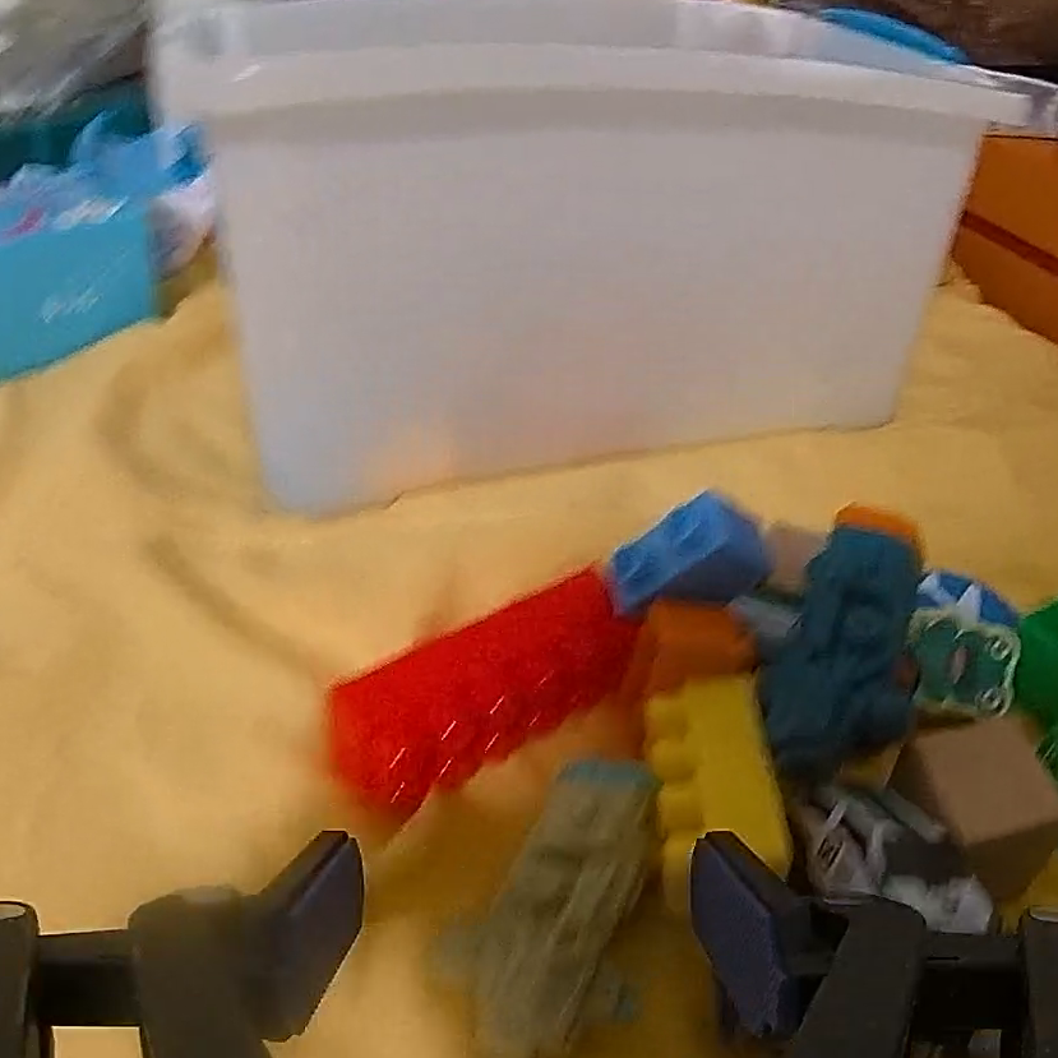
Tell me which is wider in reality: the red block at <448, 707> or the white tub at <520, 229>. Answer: The white tub
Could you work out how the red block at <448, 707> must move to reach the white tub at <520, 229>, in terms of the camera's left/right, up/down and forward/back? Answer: Right: 0.014 meters, up: 0.123 meters, forward: 0.044 meters
